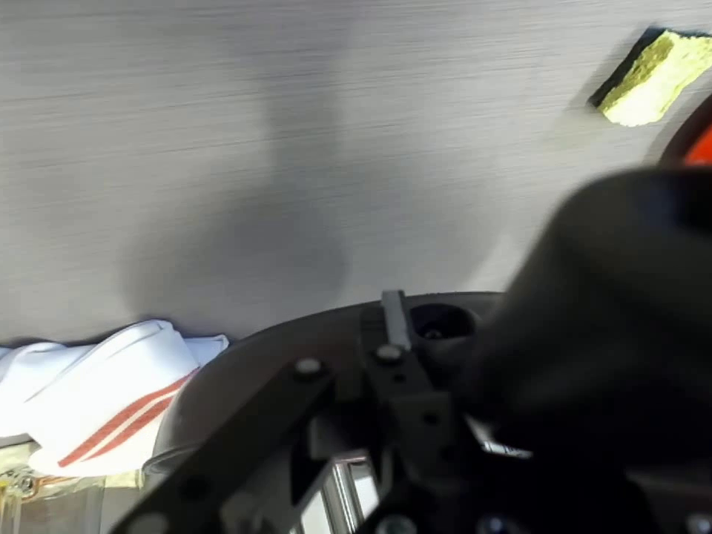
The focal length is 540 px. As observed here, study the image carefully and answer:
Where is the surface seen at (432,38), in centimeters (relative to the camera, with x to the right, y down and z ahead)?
(4.1, -12.4, 29.7)

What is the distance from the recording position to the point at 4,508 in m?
0.725

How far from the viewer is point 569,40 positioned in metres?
0.324

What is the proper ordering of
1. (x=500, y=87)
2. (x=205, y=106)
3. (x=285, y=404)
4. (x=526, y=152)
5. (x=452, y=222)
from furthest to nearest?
(x=452, y=222), (x=526, y=152), (x=500, y=87), (x=205, y=106), (x=285, y=404)

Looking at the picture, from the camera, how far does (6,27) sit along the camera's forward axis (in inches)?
9.15

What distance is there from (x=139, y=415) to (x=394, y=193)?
0.311 metres

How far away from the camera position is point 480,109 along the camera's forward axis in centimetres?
35.3

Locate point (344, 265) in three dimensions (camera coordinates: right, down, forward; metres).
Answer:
(-0.010, -0.002, 0.476)

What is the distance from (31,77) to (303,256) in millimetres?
236

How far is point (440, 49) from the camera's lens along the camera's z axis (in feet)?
0.998

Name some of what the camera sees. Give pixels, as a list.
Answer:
- blurred dark handle [665,297]

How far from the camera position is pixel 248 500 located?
85 millimetres

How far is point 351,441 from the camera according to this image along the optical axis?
4.71 inches

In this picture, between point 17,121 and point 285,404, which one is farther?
point 17,121

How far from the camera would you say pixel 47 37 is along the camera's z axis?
240mm

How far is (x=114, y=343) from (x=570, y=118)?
40.1cm

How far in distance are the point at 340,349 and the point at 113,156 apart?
0.667 ft

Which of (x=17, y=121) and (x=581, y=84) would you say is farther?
(x=581, y=84)
